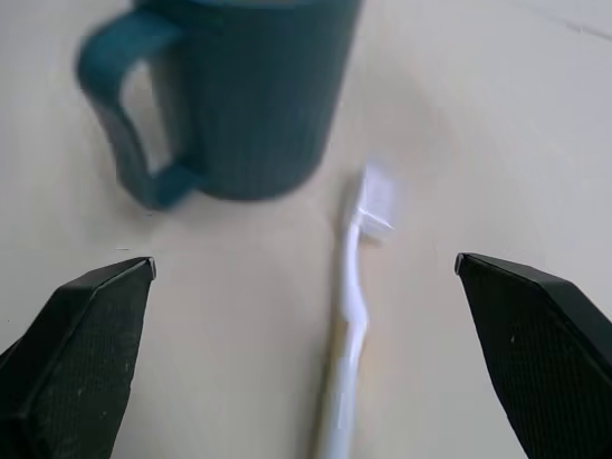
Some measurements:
### Give me the range from the camera to the point at column 327, row 242.
approximately 0.195 m

### Estimate how far from the lens the point at column 322, row 265 is.
approximately 0.190 m

### Estimate, in the real 3D scene, the distance from the point at column 94, row 360 to the point at column 322, row 265.
approximately 0.128 m

### Report the point-to-point distance between the point at column 258, row 185 and the point at column 592, row 360.
approximately 0.150 m

### What is the depth value of the point at column 308, row 212?
approximately 0.202 m

